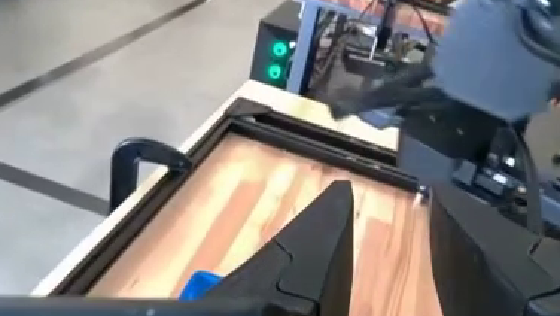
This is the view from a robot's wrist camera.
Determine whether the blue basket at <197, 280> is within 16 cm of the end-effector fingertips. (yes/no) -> no
